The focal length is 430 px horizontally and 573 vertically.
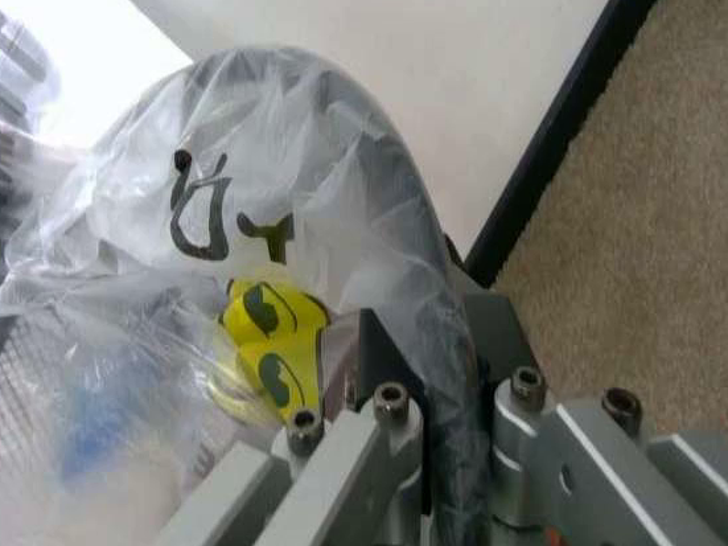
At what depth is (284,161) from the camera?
12.9 centimetres

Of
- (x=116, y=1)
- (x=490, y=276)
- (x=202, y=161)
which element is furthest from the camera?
(x=490, y=276)

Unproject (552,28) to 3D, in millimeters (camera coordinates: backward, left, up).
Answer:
(-409, -180, 175)

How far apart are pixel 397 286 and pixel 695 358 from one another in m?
0.344

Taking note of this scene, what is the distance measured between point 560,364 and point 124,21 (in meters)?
0.407

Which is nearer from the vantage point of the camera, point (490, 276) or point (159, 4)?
point (159, 4)

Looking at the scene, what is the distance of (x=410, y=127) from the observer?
1.286 ft

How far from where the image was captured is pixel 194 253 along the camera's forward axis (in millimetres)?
150

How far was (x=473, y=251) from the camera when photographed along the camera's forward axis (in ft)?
1.565

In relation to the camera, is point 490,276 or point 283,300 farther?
point 490,276

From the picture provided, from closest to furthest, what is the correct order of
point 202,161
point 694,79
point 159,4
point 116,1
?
point 202,161, point 116,1, point 159,4, point 694,79

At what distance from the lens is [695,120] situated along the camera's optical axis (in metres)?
0.374

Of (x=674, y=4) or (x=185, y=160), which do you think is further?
(x=674, y=4)

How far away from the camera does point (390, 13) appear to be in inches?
13.68

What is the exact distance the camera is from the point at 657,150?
393 mm

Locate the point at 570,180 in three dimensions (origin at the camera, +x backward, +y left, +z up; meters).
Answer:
(-0.450, -0.217, 0.073)

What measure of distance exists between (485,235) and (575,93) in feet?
0.459

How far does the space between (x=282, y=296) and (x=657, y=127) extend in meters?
0.408

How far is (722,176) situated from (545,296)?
0.166 meters

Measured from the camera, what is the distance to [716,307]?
33.3 centimetres

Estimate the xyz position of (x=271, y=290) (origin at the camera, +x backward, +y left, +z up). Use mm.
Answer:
(-148, 32, -4)

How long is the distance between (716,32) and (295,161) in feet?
1.447

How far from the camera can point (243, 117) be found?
0.450 ft
